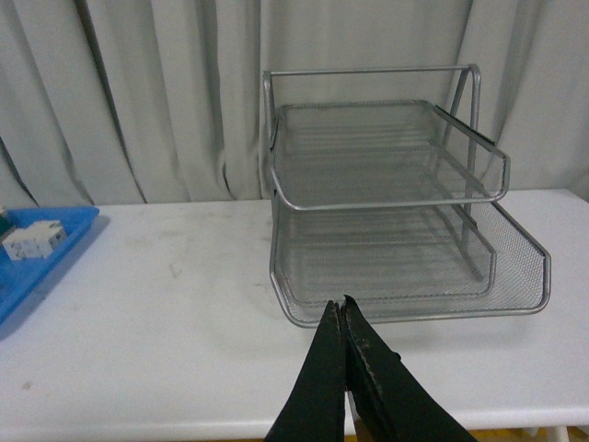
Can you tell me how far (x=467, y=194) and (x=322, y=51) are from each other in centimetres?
33.0

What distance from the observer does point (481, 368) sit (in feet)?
1.305

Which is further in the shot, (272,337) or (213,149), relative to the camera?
(213,149)

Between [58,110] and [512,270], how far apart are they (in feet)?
2.352

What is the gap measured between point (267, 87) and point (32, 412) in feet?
1.507

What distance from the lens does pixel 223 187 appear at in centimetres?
71.2

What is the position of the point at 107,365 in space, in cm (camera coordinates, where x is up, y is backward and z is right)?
(-15.9, -41.4, -21.4)

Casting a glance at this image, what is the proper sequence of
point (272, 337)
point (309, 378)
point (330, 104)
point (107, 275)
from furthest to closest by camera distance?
point (330, 104), point (107, 275), point (272, 337), point (309, 378)

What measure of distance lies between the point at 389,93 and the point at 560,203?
1.309 ft

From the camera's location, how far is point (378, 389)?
6.7cm

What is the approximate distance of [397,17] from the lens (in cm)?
57.3

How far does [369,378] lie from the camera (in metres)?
0.071

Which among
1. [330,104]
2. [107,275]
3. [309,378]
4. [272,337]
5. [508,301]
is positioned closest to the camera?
[309,378]

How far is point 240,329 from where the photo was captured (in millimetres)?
456

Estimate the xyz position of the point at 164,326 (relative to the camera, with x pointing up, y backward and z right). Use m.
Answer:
(-0.128, -0.463, -0.165)

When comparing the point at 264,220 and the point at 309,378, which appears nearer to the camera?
the point at 309,378

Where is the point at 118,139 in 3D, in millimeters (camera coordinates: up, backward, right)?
(154, -653, -316)

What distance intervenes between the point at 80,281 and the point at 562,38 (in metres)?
0.816

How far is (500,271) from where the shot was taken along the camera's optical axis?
0.398m

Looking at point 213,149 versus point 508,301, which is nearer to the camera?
point 508,301

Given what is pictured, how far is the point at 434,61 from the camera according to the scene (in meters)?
0.614

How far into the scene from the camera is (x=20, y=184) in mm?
722

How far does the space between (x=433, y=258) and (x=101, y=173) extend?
2.006 feet
